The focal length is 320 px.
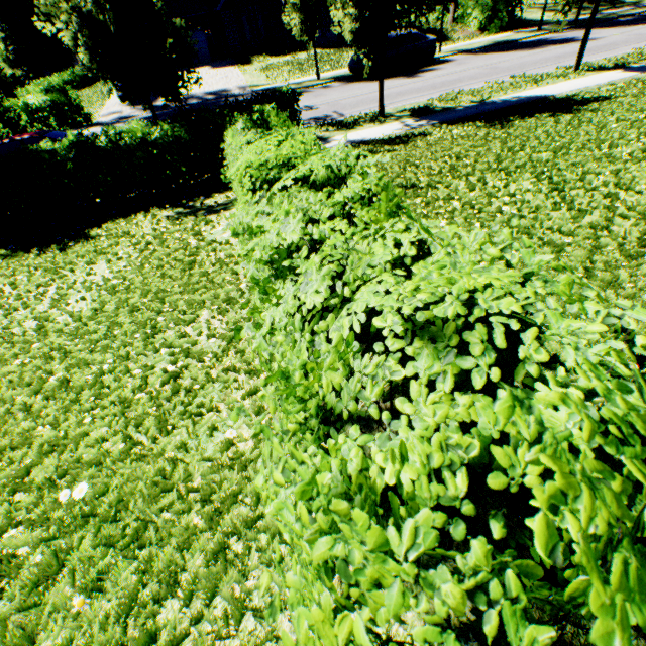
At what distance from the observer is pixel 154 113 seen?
9.99 meters

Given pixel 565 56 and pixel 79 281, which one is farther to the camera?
pixel 565 56

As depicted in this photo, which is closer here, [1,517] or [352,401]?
[352,401]

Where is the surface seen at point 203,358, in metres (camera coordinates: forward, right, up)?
(3.12, -1.16, -0.35)

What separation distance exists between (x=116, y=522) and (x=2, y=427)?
6.69ft

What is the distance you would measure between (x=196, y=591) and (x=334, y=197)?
2.32 m

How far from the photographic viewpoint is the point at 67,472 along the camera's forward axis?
2.33 m

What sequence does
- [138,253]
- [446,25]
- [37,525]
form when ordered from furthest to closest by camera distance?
1. [446,25]
2. [138,253]
3. [37,525]

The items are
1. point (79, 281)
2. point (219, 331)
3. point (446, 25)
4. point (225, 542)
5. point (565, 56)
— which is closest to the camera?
point (225, 542)

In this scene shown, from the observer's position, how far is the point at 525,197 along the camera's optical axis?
496cm

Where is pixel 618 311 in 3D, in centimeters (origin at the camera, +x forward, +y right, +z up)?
(92, 84, 3)

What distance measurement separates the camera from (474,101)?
11.6m

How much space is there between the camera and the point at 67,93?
19.0 m

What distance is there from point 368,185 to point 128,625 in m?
2.73

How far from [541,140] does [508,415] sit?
897 centimetres

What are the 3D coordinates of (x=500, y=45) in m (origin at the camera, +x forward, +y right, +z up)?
(20.00, 10.97, 17.16)

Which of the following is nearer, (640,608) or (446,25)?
(640,608)

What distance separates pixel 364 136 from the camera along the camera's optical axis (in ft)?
34.3

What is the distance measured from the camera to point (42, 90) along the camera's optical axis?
1254 inches

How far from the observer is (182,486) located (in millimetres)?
2109

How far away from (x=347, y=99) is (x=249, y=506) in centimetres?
1775

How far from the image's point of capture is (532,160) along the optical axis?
598cm

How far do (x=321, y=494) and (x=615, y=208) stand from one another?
17.9ft
